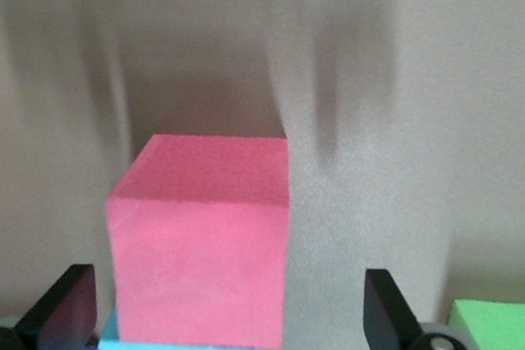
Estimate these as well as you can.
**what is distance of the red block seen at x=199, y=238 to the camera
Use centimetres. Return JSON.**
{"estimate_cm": 13.8}

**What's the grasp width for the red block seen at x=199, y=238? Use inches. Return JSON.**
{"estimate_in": 2.1}

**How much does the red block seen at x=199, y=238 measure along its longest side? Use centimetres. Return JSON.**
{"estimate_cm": 8.1}

